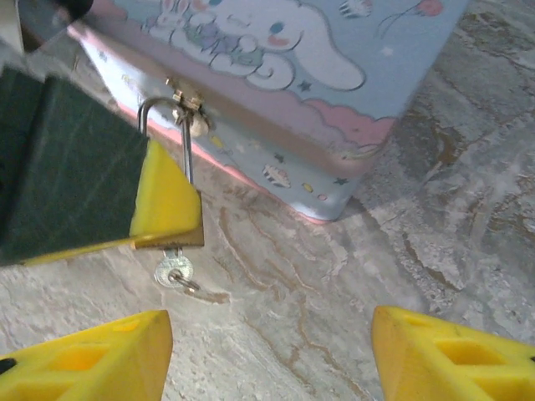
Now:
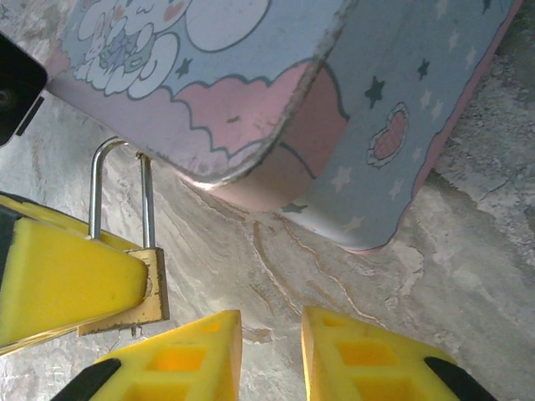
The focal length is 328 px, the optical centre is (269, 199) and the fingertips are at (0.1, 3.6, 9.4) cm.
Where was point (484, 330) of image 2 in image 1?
[377, 298]
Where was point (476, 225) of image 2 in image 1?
[378, 238]
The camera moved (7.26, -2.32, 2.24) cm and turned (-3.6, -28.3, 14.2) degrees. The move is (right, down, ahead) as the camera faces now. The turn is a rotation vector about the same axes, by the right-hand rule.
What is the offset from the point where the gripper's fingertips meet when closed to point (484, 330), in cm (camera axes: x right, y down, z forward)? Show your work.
Same point in image 1: (377, 298)
Lens distortion: small
Corrected for the turn = (377, 298) rotated by (3.6, 28.3, -14.2) degrees = (640, 245)
Parallax in x = 640 − 484 = 156 px
Pixels from centre = 640 − 269 = 371 px
Depth = (focal length × move right − pixels from centre × move ahead) ÷ parallax = (328 × 7.26 − 371 × 2.24) ÷ 156 = (2381.28 − 831.04) ÷ 156 = 1550.24 ÷ 156 = 9.9 cm
Right of the camera = (x − centre x) × depth ÷ focal length = (484 − 269) × 9.9 ÷ 328 = 6.5 cm
Down from the camera = (y − centre y) × depth ÷ focal length = (330 − 199) × 9.9 ÷ 328 = 4.0 cm
Offset = (right, down, depth) − fingertips = (6.5, 4.0, 9.9) − (0.1, 3.6, 9.4) = (6.4, 0.4, 0.5) cm
If I closed now, would that point be between the fingertips? no
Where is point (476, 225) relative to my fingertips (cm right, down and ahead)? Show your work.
Same point in image 1: (378, 238)
Lens distortion: small
Corrected for the turn = (378, 238) rotated by (3.6, 28.3, -14.2) degrees = (621, 164)
Parallax in x = 621 − 476 = 145 px
Pixels from centre = 621 − 269 = 352 px
Depth = (focal length × move right − pixels from centre × move ahead) ÷ parallax = (328 × 7.26 − 352 × 2.24) ÷ 145 = (2381.28 − 788.48) ÷ 145 = 1592.8 ÷ 145 = 11.0 cm
Right of the camera = (x − centre x) × depth ÷ focal length = (476 − 269) × 11.0 ÷ 328 = 6.9 cm
Down from the camera = (y − centre y) × depth ÷ focal length = (225 − 199) × 11.0 ÷ 328 = 0.9 cm
Offset = (right, down, depth) − fingertips = (6.9, 0.9, 11.0) − (0.1, 3.6, 9.4) = (6.8, -2.7, 1.6) cm
If I closed now, would that point be between the fingertips? no
